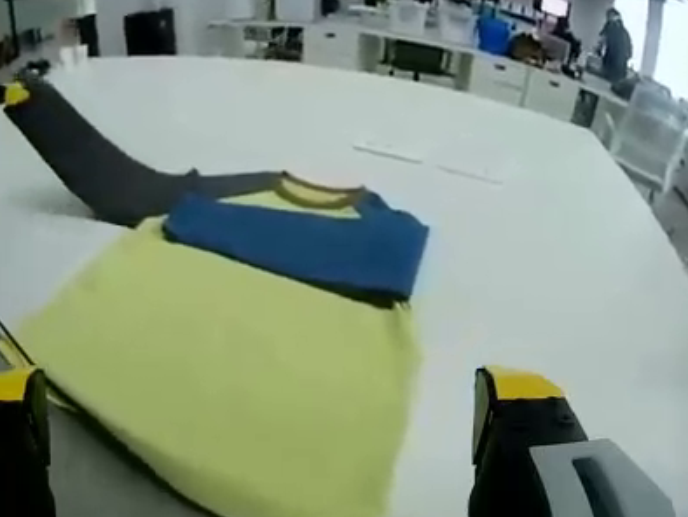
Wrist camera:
Farther one, the point at (343, 509) or the point at (306, 339)?
Answer: the point at (306, 339)
From where this photo was taken, how far away is the point at (297, 65)?
Answer: 1129 millimetres
If you stretched a string from the point at (297, 65) straight to the point at (386, 463), how long would it be?
Answer: 1205 millimetres
depth from camera for the point at (165, 13)
Answer: 2052 millimetres
Seen from the camera, which is farther off, the point at (386, 463) or the point at (538, 88)?
Answer: the point at (538, 88)
depth of the point at (426, 105)
Answer: 908 millimetres
